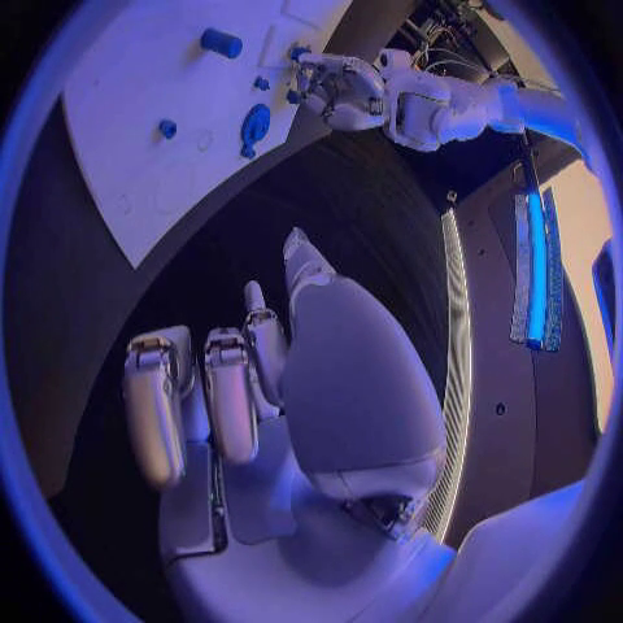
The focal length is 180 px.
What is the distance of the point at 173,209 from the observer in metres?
0.188

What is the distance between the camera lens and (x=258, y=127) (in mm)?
216

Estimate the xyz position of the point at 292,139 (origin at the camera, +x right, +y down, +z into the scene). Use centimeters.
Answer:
(-4.1, -39.9, 41.3)

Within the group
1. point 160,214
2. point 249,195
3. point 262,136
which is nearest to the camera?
point 160,214

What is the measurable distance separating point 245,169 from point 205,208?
11.7 centimetres

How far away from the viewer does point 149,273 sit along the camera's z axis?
21.9 cm

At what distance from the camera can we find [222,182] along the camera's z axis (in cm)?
27.9

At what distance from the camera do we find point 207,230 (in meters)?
0.310

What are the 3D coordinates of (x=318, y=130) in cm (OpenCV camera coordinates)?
(4.3, -53.1, 51.0)

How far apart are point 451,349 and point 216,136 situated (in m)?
1.792

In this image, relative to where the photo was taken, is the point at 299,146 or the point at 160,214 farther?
the point at 299,146

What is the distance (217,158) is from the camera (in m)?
0.208

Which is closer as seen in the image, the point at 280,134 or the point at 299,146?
the point at 280,134

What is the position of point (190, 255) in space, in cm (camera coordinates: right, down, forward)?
(-22.5, -8.8, 28.8)

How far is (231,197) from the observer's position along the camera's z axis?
344mm

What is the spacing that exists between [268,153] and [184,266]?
28.9cm

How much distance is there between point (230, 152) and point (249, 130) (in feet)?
0.139

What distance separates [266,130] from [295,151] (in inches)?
12.66

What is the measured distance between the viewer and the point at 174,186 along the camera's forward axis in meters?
0.164

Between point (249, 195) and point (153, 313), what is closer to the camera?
point (153, 313)

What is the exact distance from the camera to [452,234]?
1.806 metres

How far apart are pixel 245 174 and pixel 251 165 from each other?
0.067 ft

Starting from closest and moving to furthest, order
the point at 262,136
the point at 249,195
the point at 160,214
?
the point at 160,214
the point at 262,136
the point at 249,195
